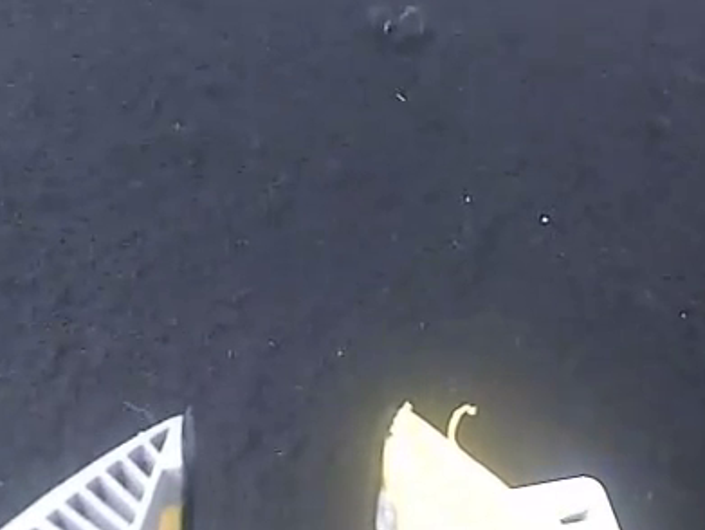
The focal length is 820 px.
I'd like the distance from the camera to point column 139, row 182. Tell me briefly.
Close to 24.4 cm.
farther from camera: point column 132, row 309 or point column 265, row 110? Tell me briefly.
point column 265, row 110
Tell me how far it is between point column 83, row 164 and point column 354, row 31. Tell me briefly.
Best guess: 10.5 cm.
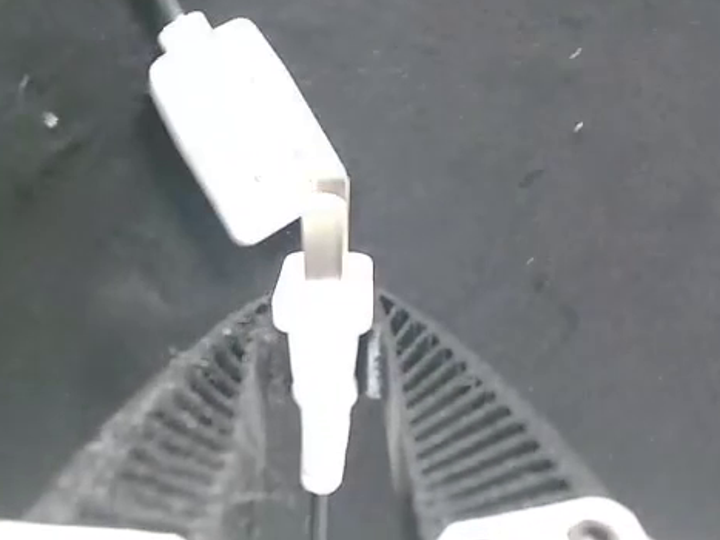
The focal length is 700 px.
I'd like the distance from the camera to point column 518, row 349. Tell me briefly.
Close to 20.7 cm.
farther from camera: point column 437, row 506 or the white outlet socket at column 232, row 148? Tell me briefly.
the white outlet socket at column 232, row 148
Tell me how far it is between the white outlet socket at column 232, row 148 and the white two-prong plug at column 321, row 334. Tell me briefly.
Best guess: 6.4 cm.
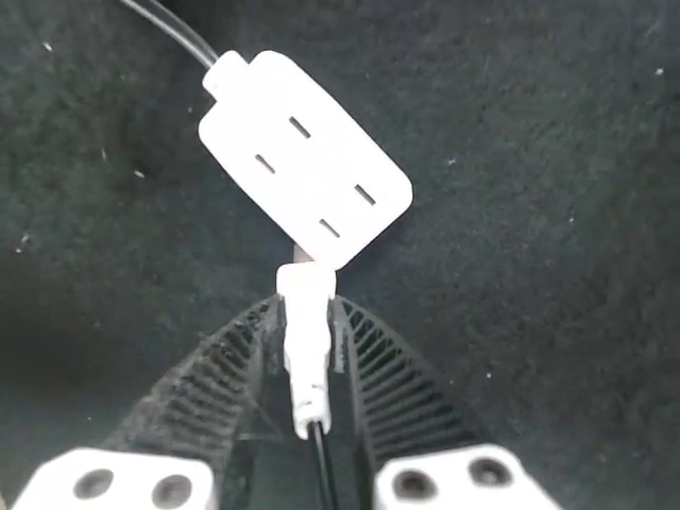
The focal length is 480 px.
I'd like the distance from the camera to the white outlet block at column 306, row 174. Tell me briefly.
Close to 11.5 cm.
farther from camera: point column 209, row 451 or the small white two-prong plug at column 306, row 323? Tell me briefly.
the small white two-prong plug at column 306, row 323
Tell me how far it is between the small white two-prong plug at column 306, row 323 and point column 375, row 465. Tell me briefly.
Best guess: 4.9 cm.
